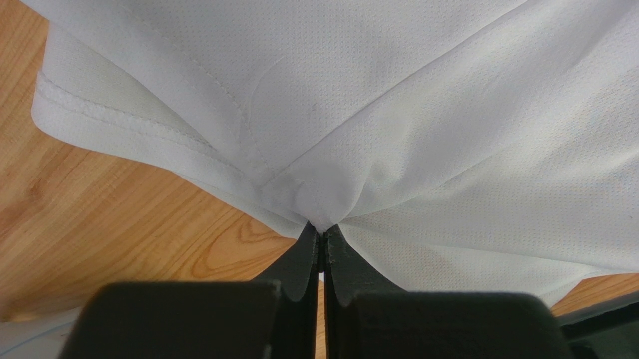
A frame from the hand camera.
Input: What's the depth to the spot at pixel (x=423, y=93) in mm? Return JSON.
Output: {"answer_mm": 118}
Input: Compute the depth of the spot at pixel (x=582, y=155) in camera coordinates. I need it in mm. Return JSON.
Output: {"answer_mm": 128}
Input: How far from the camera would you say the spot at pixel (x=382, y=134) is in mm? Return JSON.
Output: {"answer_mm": 125}
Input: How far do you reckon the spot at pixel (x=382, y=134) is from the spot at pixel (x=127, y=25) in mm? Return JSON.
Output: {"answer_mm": 95}
